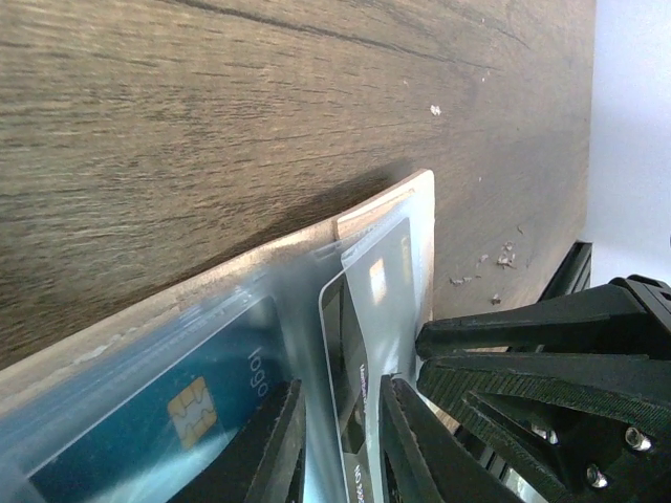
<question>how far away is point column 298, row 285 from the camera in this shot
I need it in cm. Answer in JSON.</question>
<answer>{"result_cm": 9.6}</answer>
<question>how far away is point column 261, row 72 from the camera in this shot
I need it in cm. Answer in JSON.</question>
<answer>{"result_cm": 9.2}</answer>
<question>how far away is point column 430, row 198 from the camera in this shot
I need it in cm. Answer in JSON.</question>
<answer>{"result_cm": 14.4}</answer>
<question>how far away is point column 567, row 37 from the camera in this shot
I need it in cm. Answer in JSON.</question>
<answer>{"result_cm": 37.2}</answer>
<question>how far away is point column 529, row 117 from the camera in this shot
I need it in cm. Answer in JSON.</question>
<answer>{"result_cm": 28.4}</answer>
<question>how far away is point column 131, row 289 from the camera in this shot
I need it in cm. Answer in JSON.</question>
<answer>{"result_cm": 7.3}</answer>
